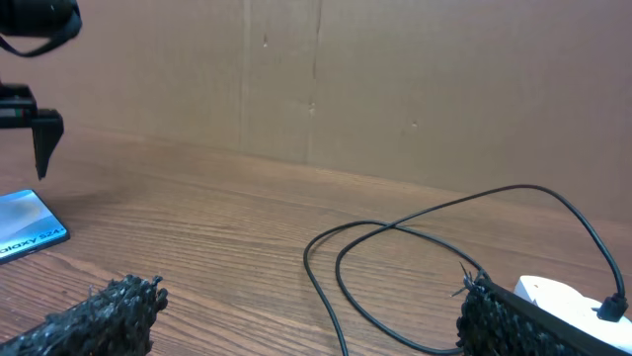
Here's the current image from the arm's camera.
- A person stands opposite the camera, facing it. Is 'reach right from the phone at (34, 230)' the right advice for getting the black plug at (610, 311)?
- no
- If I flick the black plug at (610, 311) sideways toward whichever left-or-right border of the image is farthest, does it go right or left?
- left
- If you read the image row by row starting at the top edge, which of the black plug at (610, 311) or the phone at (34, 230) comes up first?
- the phone
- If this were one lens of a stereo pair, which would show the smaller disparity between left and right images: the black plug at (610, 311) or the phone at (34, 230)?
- the phone
